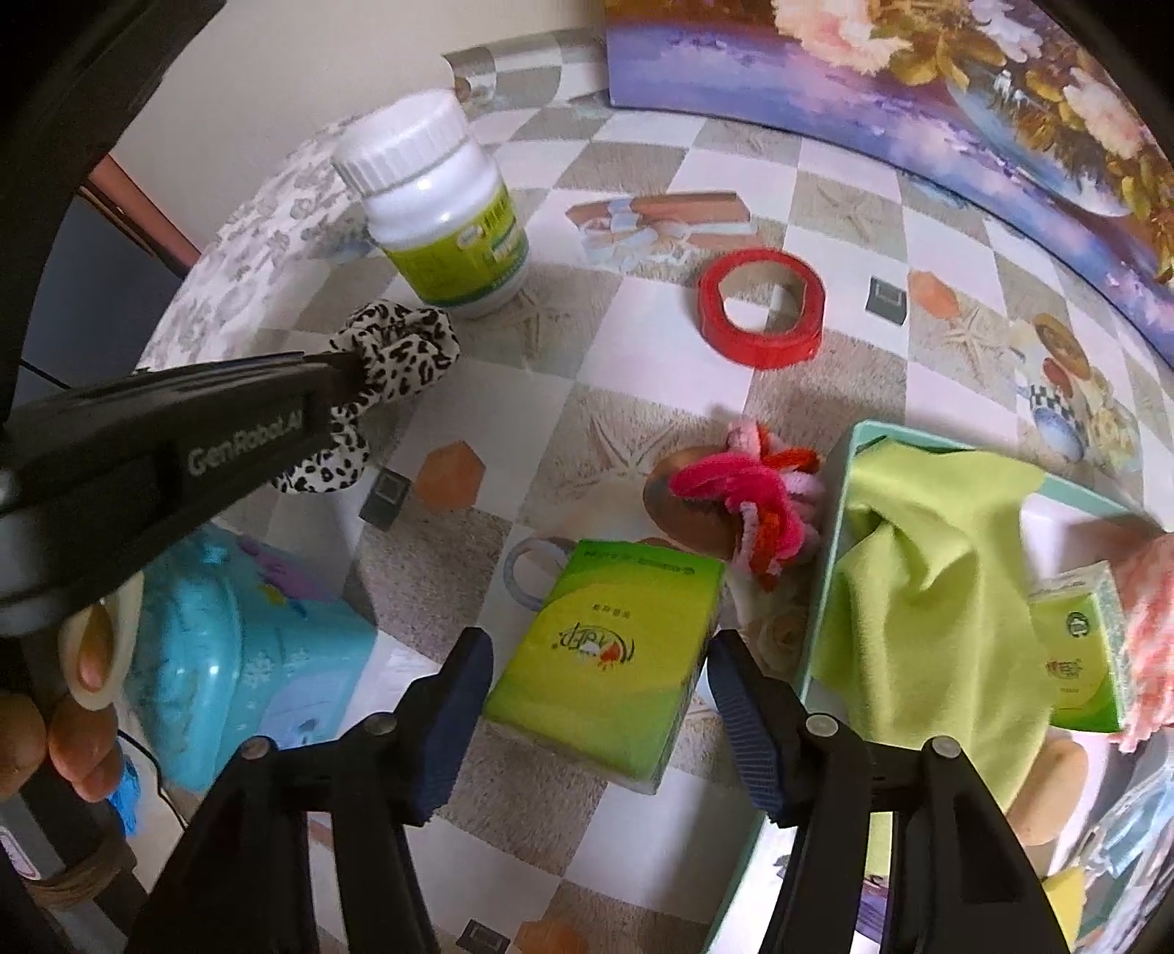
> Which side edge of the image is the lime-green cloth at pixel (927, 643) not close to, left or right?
left
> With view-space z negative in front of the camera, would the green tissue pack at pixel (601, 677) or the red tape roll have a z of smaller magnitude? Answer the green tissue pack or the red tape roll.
the green tissue pack
